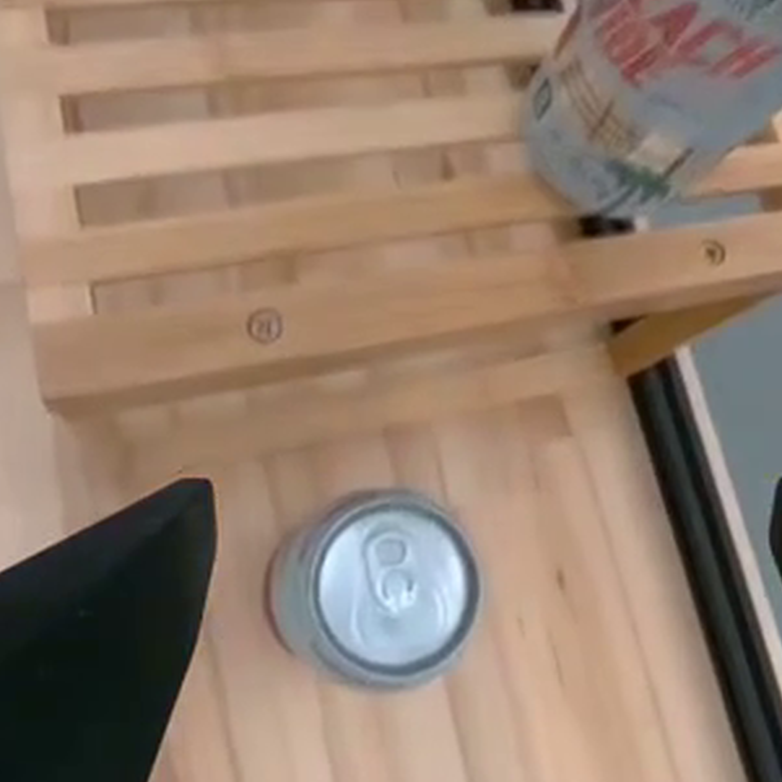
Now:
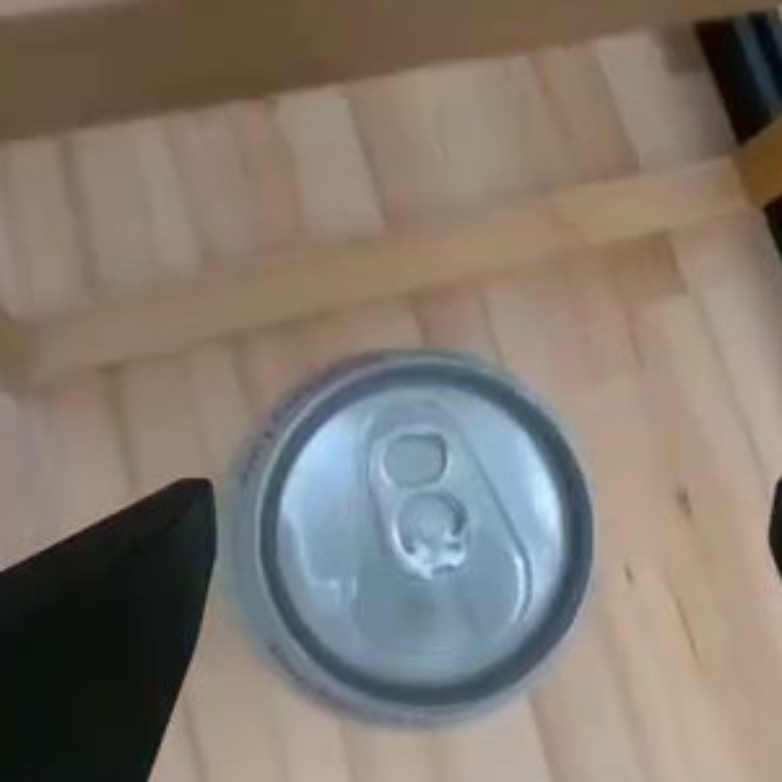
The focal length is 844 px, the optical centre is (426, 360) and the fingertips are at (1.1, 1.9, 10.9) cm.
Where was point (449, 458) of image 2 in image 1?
[408, 552]
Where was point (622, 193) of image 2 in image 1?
[530, 368]
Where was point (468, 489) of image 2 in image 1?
[417, 569]
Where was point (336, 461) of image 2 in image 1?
[355, 551]
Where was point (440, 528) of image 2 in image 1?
[402, 587]
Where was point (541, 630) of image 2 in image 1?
[451, 641]
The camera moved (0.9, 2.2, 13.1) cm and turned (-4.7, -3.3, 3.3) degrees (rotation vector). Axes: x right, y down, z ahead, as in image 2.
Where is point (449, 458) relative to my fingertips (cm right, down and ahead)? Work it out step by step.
In image 1: (408, 552)
Lens distortion: small, but the shift is too small to rely on once the turn is undone
Estimated depth: about 13.1 cm
Right of the camera = (x - centre x) * depth / focal length = (449 - 426) * 13.1 / 844 = 0.4 cm
Down from the camera = (y - centre y) * depth / focal length = (458 - 360) * 13.1 / 844 = 1.5 cm
Offset = (right, down, depth) - fingertips = (0.4, 1.5, 13.1) - (1.1, 1.9, 10.9) = (-0.7, -0.4, 2.2) cm
If I closed now, would that point be between the fingertips? no
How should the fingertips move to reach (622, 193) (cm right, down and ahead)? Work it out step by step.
In image 1: (530, 368)
Lens distortion: small
Corrected for the turn = (530, 368) rotated by (4.7, 3.3, -3.3) degrees = (578, 291)
Shift in y = 291 - 193 = 98 px
Pixels from centre = 291 - 360 = -69 px
Depth = (focal length * move down - pixels from centre * move ahead) / shift = (844 * 2.2 - (-69) * 13.1) / 98 = (1856.8 - (-903.9)) / 98 = 2760.7 / 98 = 28.2 cm
Right of the camera = (x - centre x) * depth / focal length = (622 - 426) * 28.2 / 844 = 6.5 cm
Down from the camera = (y - centre y) * depth / focal length = (193 - 360) * 28.2 / 844 = -5.6 cm
Offset = (right, down, depth) - fingertips = (6.5, -5.6, 28.2) - (1.1, 1.9, 10.9) = (5.4, -7.5, 17.3) cm
If I closed now, would that point be between the fingertips? no
